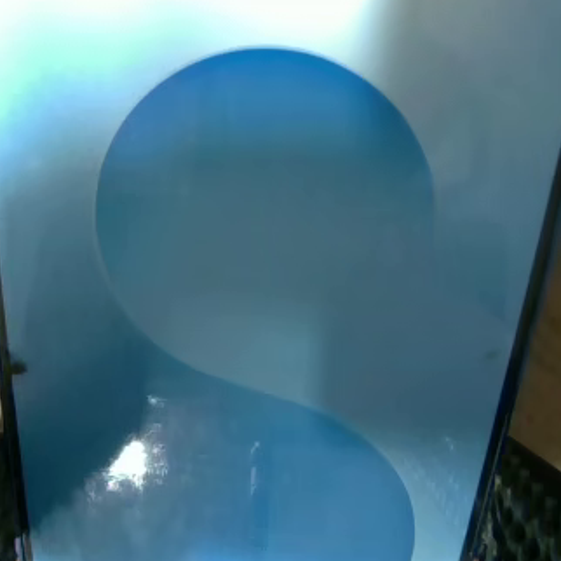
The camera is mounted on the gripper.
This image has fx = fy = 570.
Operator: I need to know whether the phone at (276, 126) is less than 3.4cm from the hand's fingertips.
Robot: nope
